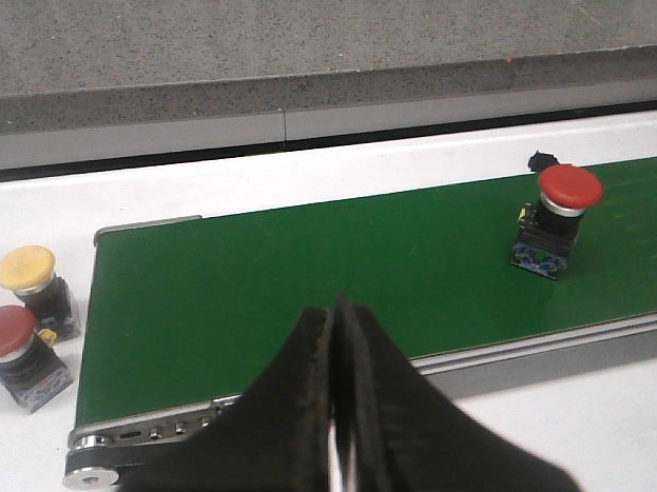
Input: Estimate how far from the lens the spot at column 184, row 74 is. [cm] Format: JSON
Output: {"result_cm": 48.9}
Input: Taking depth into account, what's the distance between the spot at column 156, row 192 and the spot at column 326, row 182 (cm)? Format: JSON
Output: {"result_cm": 17.0}
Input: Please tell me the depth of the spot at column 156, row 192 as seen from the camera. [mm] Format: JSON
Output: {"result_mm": 516}
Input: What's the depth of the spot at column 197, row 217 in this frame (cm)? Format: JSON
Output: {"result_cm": 39.9}
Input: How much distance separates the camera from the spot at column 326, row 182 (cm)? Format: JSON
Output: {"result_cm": 53.3}
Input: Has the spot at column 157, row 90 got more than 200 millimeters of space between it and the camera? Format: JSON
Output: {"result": true}
